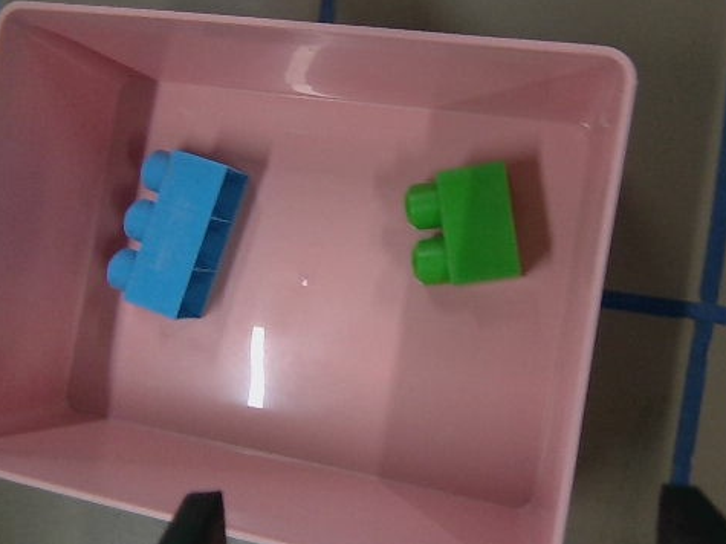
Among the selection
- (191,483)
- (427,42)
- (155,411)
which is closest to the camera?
(427,42)

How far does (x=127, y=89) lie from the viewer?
0.425 meters

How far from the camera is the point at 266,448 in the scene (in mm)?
417

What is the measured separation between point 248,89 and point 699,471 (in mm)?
329

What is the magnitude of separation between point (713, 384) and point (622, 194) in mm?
113

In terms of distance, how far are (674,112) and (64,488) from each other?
358 millimetres

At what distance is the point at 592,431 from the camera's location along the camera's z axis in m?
0.391

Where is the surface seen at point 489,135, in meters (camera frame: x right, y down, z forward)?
(0.071, -0.076, 0.392)

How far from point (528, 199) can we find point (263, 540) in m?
0.220

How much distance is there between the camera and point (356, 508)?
0.355m

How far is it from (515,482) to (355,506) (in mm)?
95

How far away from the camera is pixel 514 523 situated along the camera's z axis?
0.369 m

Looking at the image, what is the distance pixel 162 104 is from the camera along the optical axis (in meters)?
0.421

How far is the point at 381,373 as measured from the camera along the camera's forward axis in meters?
0.405

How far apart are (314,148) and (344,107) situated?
2.9 cm

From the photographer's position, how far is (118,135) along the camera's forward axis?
42.6cm

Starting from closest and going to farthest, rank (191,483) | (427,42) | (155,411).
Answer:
1. (427,42)
2. (191,483)
3. (155,411)

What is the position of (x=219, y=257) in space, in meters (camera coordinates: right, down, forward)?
(-0.082, -0.008, 0.410)

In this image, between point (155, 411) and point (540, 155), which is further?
point (155, 411)

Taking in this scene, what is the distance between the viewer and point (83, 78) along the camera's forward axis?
396 millimetres

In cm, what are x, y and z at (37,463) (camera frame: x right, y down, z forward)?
(-15.4, 9.1, 34.5)

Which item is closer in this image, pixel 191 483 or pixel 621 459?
pixel 191 483

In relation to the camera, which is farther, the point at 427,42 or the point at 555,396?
the point at 555,396
